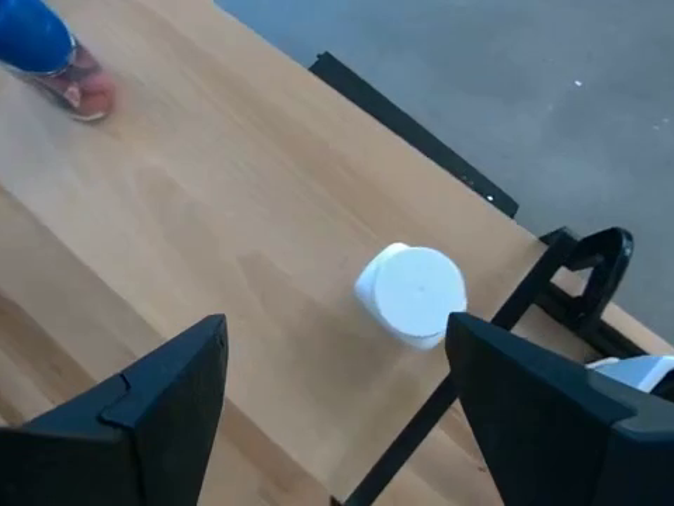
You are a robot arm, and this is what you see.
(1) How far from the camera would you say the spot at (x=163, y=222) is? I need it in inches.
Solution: about 11.3 in
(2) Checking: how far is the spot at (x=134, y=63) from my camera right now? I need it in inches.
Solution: about 12.0 in
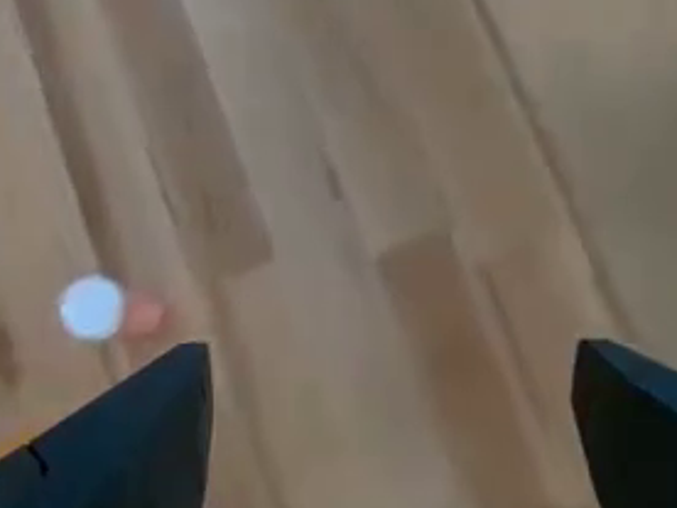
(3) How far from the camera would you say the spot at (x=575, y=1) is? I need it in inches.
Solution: about 9.2 in
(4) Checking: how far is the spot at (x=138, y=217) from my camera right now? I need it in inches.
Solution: about 15.8 in
